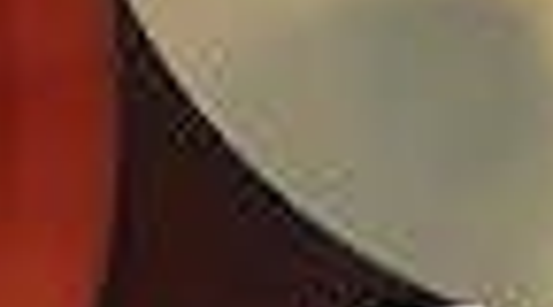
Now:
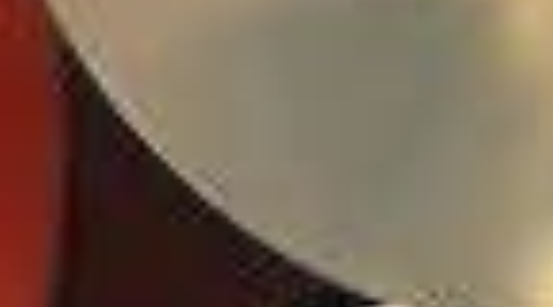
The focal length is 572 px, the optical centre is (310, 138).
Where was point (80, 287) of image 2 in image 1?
[128, 283]
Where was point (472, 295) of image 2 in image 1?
[536, 297]
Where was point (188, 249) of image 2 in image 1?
[237, 248]
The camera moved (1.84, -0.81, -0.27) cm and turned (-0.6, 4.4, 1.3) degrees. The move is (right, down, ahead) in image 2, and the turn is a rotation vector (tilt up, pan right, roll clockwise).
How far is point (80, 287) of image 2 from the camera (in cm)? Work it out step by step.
In image 1: (128, 283)
Lens distortion: too large to triangulate
Estimated depth ≈ 122.3 cm
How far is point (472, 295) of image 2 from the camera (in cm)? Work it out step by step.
In image 1: (536, 297)
Lens distortion: too large to triangulate
Estimated depth ≈ 38.5 cm
